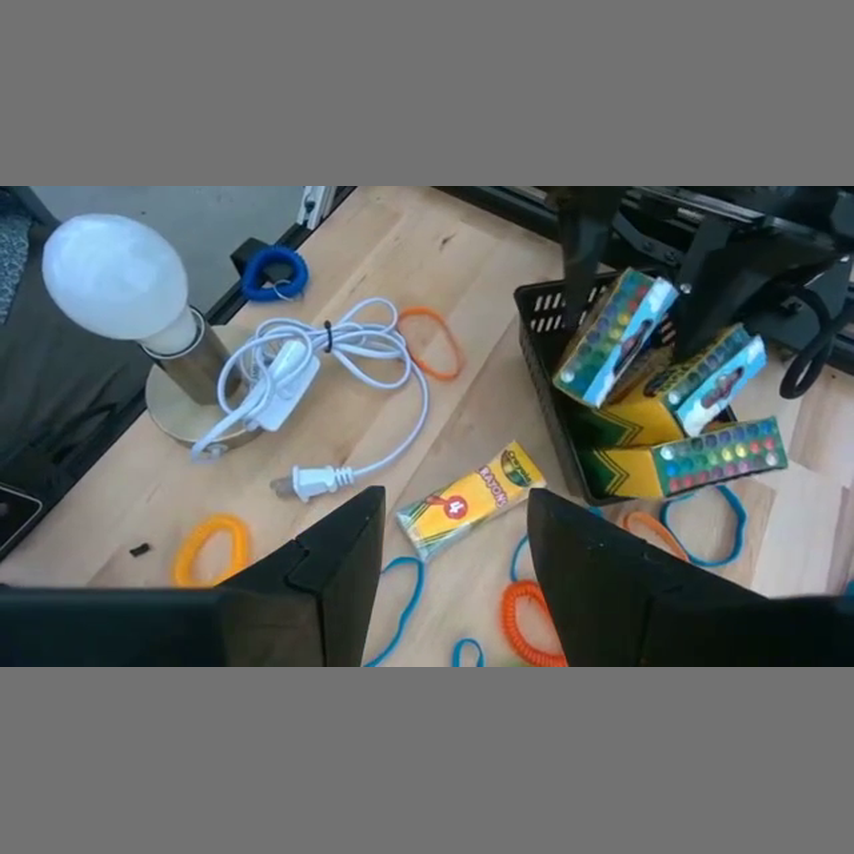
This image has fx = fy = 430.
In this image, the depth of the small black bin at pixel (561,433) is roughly 0.27 metres.
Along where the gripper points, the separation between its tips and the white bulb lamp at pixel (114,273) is 0.11 metres.
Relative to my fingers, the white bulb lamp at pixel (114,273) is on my left.
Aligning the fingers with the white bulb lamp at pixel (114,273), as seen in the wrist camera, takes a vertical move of 0.05 metres up.
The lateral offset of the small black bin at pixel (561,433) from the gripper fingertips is 0.07 metres to the right.
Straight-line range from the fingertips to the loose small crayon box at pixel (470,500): 0.17 metres.
